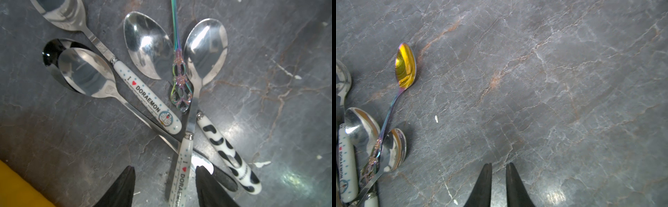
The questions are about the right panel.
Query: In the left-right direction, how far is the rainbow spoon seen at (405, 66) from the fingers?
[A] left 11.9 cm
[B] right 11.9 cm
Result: A
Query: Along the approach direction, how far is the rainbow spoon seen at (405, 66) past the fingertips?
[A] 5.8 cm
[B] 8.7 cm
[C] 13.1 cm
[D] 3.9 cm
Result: B
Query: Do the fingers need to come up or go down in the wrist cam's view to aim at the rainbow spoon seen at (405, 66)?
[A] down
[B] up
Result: B
